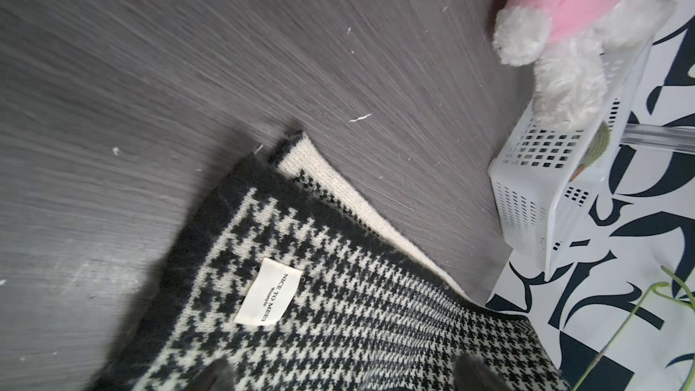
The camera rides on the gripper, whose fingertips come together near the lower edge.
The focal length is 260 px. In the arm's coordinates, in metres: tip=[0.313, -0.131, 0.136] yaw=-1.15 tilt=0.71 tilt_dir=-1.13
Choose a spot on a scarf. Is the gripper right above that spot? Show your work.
Scarf: at (323, 324)
Spot straight below the gripper: (228, 250)
Error right in the image ≈ 0.071 m
Error up in the image ≈ -0.102 m
Image right, in the arm's axes = (cos(yaw), sin(yaw)) = (cos(-1.15), sin(-1.15)) = (0.408, -0.913)
Image up, in the arm's axes = (-sin(yaw), cos(yaw)) = (0.913, 0.408)
Move = error right × image right + error up × image up = 0.071 × (0.408, -0.913) + (-0.102) × (0.913, 0.408) = (-0.064, -0.106) m
New position = tip + move = (0.313, -0.131) + (-0.064, -0.106) = (0.249, -0.237) m
Length of the move = √((-0.064)² + (-0.106)²) = 0.124 m
Lined up (within 0.02 m)? 0.124 ≥ 0.02, so no
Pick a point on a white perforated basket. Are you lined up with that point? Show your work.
White perforated basket: at (528, 194)
Spot straight below the gripper: (228, 250)
Error right in the image ≈ 0.379 m
Error up in the image ≈ -0.036 m, ignoring height (the point only appears above the landing spot because of the viewpoint)
Image right, in the arm's axes = (cos(yaw), sin(yaw)) = (cos(-1.15), sin(-1.15)) = (0.408, -0.913)
Image up, in the arm's axes = (-sin(yaw), cos(yaw)) = (0.913, 0.408)
Move = error right × image right + error up × image up = 0.379 × (0.408, -0.913) + (-0.036) × (0.913, 0.408) = (0.122, -0.361) m
New position = tip + move = (0.313, -0.131) + (0.122, -0.361) = (0.435, -0.492) m
Length of the move = √(0.122² + (-0.361)²) = 0.381 m
Lined up (within 0.02 m)? 0.381 ≥ 0.02, so no
